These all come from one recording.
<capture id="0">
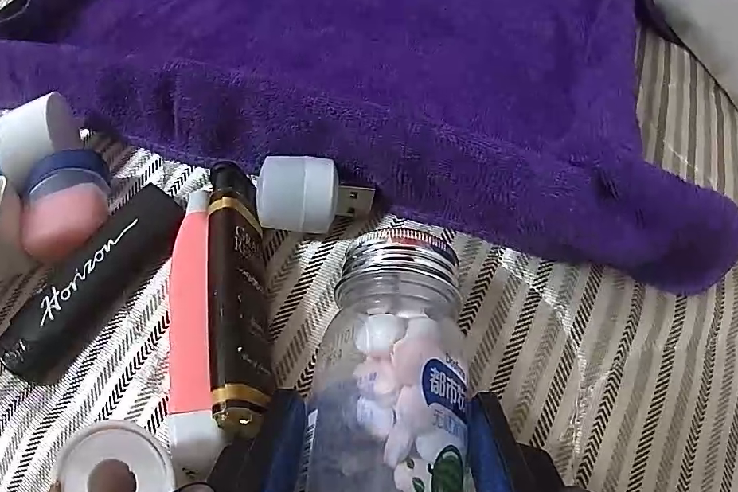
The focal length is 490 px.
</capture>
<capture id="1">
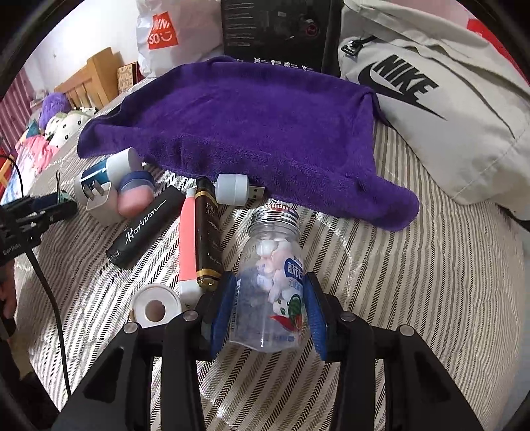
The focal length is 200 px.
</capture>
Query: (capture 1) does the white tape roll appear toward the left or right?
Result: Left.
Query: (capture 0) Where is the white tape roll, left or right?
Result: Left.
